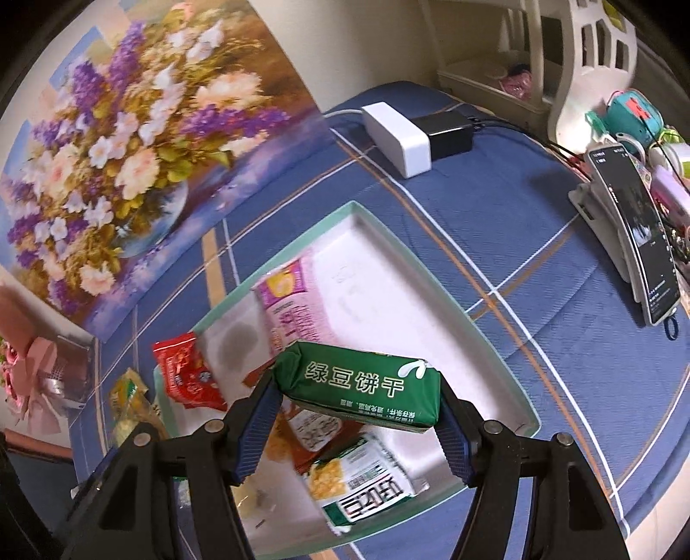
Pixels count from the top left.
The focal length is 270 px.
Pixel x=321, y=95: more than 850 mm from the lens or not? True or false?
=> false
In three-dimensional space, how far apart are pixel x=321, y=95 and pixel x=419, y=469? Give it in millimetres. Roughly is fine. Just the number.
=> 516
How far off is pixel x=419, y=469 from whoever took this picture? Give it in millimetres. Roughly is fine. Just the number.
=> 157
